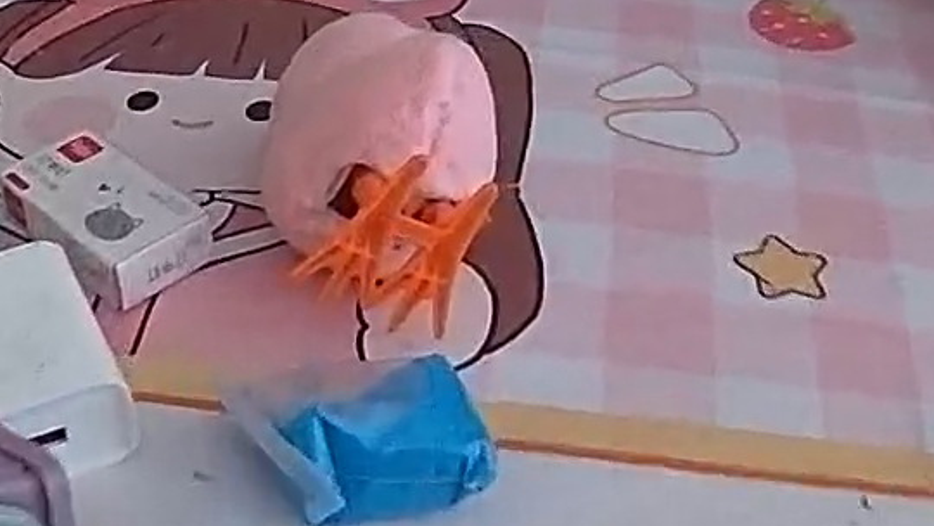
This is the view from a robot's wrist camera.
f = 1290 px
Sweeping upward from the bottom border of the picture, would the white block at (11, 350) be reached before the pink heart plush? Yes
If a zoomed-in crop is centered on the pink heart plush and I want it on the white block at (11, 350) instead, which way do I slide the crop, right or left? Left
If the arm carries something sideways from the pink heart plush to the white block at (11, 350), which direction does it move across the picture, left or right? Left
